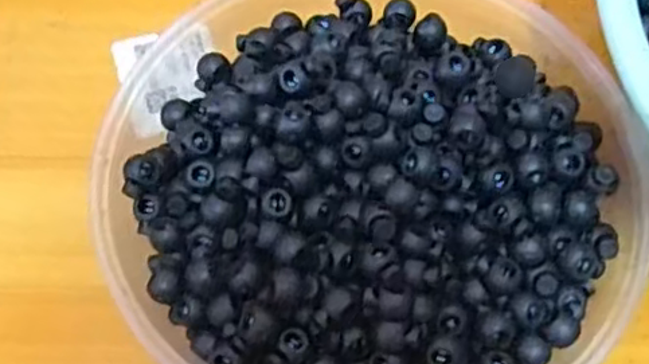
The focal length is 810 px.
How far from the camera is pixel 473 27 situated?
0.397 m

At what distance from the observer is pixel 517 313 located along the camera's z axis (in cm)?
32.7

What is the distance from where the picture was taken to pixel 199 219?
334 mm

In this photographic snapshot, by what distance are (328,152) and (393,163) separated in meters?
0.029

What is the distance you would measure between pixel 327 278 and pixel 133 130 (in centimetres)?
13.4

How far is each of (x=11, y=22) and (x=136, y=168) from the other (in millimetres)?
133

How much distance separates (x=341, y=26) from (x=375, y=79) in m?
0.042

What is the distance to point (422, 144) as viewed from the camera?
13.25 inches

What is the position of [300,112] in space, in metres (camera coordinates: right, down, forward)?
(-0.010, -0.029, 0.343)

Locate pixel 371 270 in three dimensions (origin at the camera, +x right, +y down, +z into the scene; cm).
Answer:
(1.8, 3.5, 31.4)

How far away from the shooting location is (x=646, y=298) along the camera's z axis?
35.6 centimetres

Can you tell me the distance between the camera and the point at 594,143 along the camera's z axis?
350mm

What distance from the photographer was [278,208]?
1.090ft

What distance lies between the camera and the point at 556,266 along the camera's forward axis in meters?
0.329

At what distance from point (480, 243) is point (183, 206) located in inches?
4.95

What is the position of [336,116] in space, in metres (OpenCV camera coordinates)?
(0.005, -0.027, 0.341)

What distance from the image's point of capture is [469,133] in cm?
33.5
